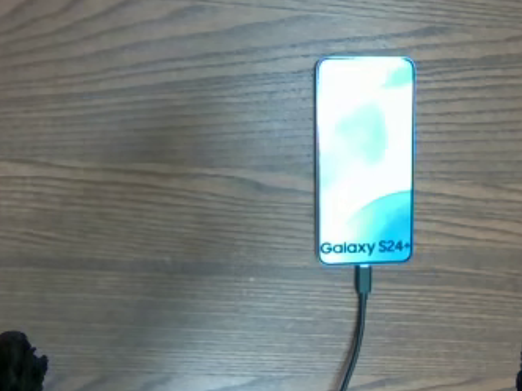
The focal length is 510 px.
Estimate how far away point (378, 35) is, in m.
0.391
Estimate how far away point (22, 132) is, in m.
0.369
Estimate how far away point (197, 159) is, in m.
0.384
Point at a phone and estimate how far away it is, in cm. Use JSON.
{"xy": [363, 84], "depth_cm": 38.4}
